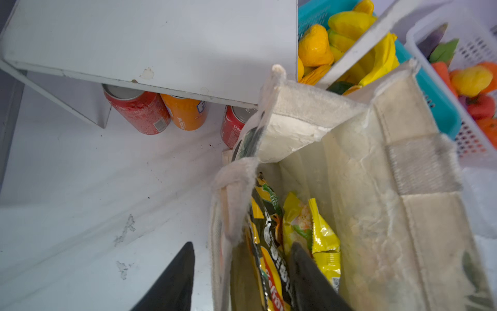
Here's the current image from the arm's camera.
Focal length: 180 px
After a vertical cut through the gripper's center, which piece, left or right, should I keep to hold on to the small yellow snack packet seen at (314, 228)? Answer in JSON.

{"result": "right"}

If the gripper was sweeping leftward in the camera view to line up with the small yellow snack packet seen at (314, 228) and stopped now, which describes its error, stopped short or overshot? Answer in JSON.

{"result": "overshot"}

